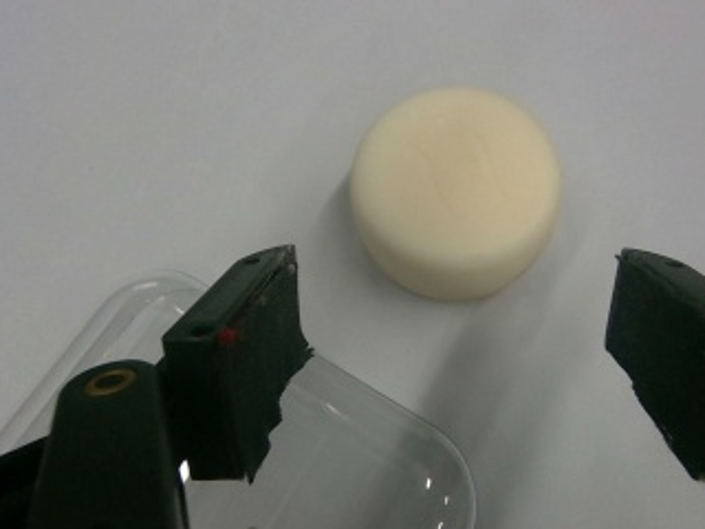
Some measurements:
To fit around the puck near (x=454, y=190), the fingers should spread 62 mm.
